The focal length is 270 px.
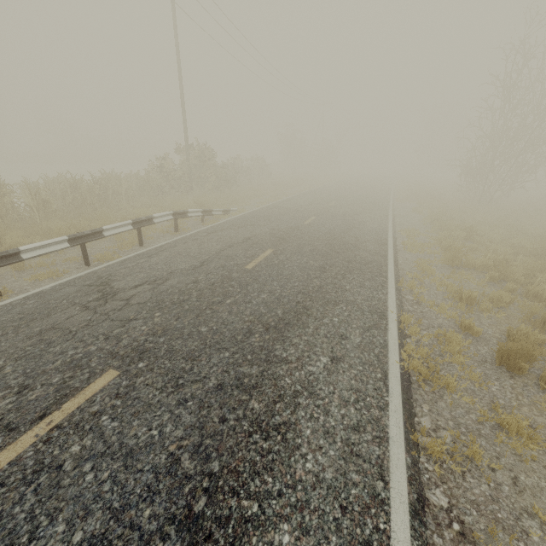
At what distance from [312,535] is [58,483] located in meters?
2.31

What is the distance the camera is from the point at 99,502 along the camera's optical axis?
237 centimetres

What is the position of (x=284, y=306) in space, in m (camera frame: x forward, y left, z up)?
(5.57, -0.23, -0.69)

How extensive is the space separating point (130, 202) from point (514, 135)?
24562 millimetres

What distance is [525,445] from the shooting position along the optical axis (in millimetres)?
3293

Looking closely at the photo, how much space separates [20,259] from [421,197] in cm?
2599

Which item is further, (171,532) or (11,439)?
(11,439)

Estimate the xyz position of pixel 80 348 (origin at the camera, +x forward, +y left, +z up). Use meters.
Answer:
(4.13, 2.91, -1.14)

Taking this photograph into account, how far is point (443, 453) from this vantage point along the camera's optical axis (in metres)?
3.17

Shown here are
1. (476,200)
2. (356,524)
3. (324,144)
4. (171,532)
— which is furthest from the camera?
(324,144)

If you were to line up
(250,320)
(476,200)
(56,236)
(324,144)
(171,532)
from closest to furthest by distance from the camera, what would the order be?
(171,532) < (250,320) < (56,236) < (476,200) < (324,144)

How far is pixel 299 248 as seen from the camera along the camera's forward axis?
901 centimetres

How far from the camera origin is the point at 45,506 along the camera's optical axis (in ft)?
7.61

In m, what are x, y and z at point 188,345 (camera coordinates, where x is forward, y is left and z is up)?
(4.29, 1.33, -1.15)

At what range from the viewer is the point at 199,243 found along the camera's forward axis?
920 cm

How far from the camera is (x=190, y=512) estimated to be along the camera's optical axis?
7.72 ft

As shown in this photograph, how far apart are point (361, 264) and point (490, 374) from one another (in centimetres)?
422

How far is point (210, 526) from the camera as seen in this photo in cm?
228

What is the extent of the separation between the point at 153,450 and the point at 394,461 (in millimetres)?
2541

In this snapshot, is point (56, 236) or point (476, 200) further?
point (476, 200)

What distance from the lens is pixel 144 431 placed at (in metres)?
2.97

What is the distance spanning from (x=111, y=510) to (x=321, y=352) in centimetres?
307

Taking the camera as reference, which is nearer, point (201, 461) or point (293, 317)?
point (201, 461)
